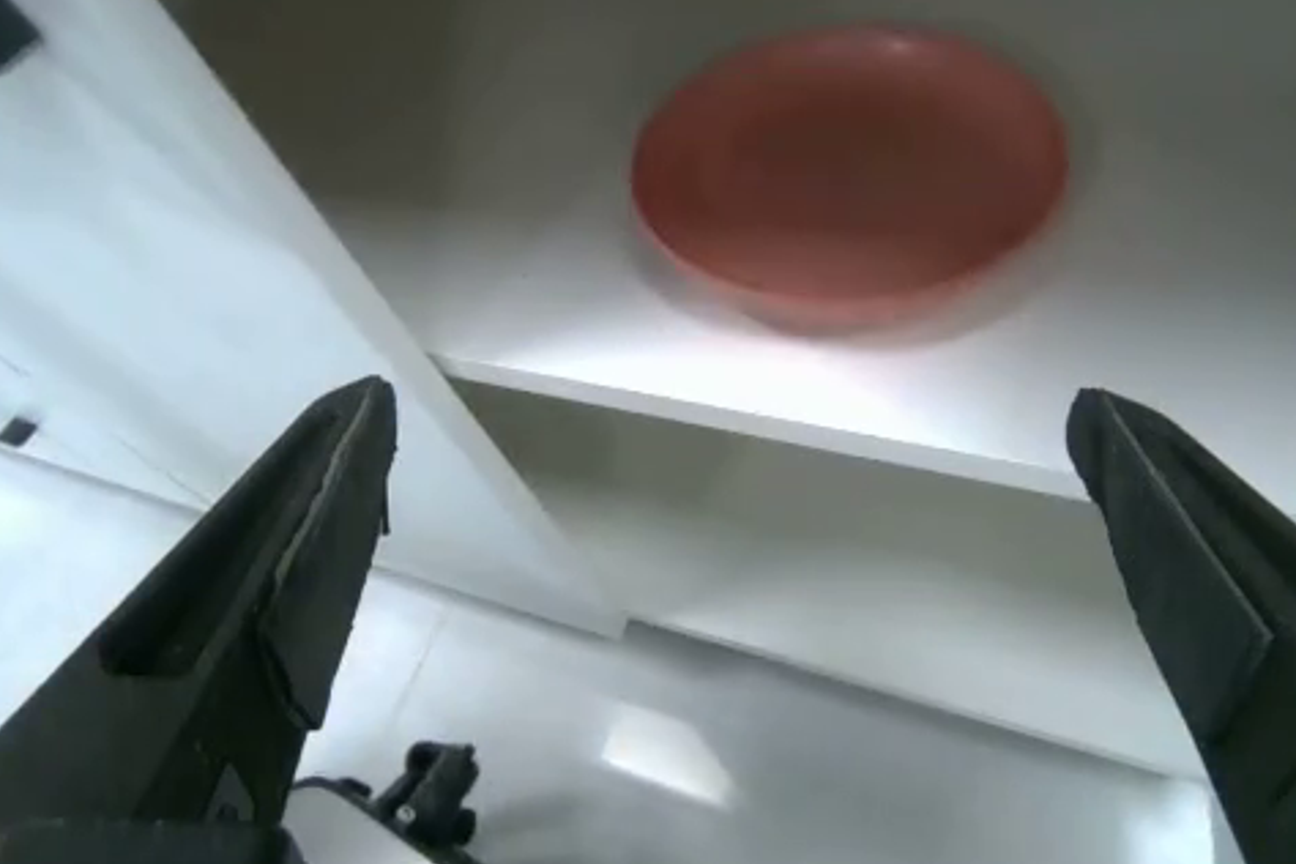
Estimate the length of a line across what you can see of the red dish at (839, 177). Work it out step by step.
True size ~ 17.4 cm
Opposite edges: (636, 200), (1065, 153)
Apparent size = sqrt((1065 - 636)**2 + (200 - 153)**2) = 432 px
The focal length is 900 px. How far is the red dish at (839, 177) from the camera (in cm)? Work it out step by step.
Depth = focal length * true size / apparent size = 900 * 17.4 / 432 = 36.2 cm
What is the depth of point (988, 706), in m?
0.520
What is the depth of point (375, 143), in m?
0.505
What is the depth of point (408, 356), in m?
0.363
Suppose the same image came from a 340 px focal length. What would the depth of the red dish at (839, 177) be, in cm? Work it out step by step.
Depth = focal length * true size / apparent size = 340 * 17.4 / 432 = 13.7 cm
